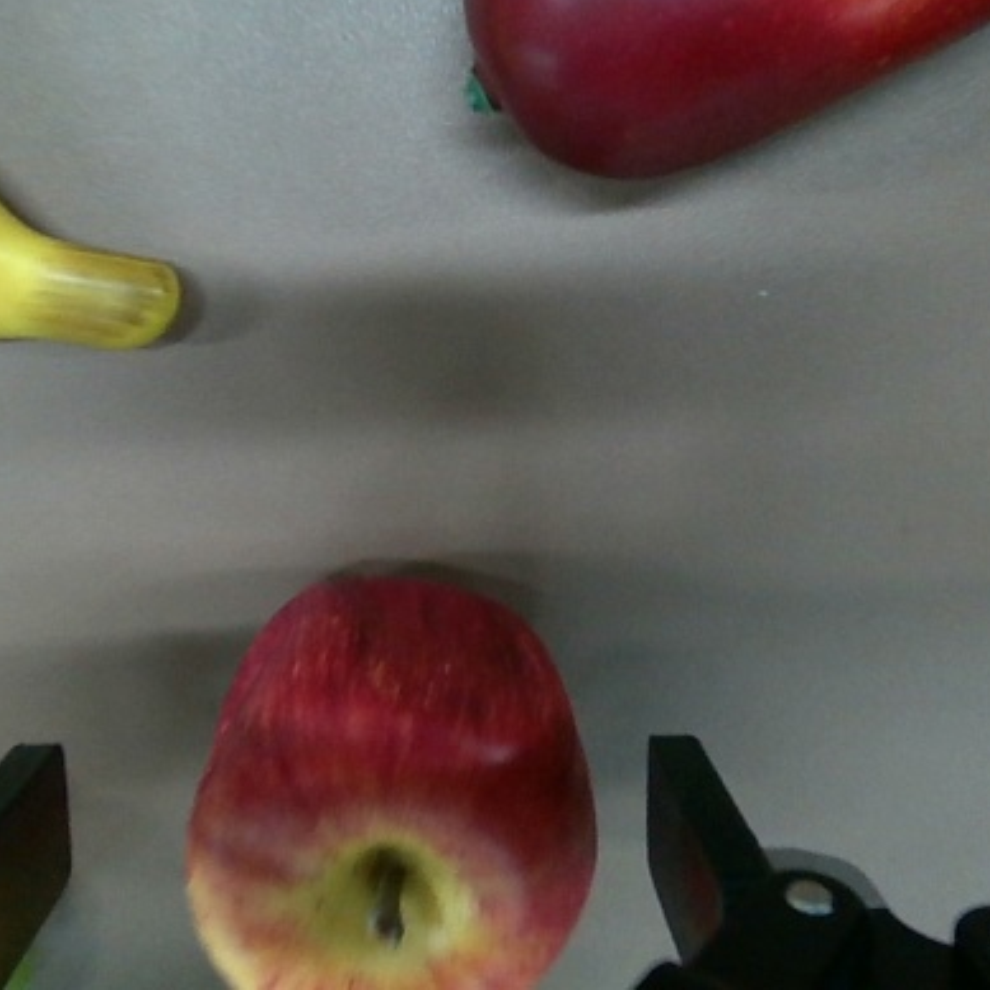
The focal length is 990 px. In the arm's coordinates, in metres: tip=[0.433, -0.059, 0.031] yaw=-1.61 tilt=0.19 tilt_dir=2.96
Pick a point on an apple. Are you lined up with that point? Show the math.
Apple: pixel (395, 813)
Spot straight below the gripper: (363, 763)
Offset right in the picture ≈ 0.006 m
Offset up in the picture ≈ 0.003 m
Picture right, in the arm's axes = (cos(yaw), sin(yaw)) = (cos(-1.61), sin(-1.61)) = (-0.039, -0.999)
Picture up, in the arm's axes = (-sin(yaw), cos(yaw)) = (0.999, -0.039)
Move = offset right × picture right + offset up × picture up = 0.006 × (-0.039, -0.999) + 0.003 × (0.999, -0.039) = (0.003, -0.006) m
Target = tip + move = (0.433, -0.059) + (0.003, -0.006) = (0.436, -0.065) m
Distance to move = √(0.003² + (-0.006)²) = 0.007 m
Lined up (within 0.02 m)? 0.007 < 0.02, so yes
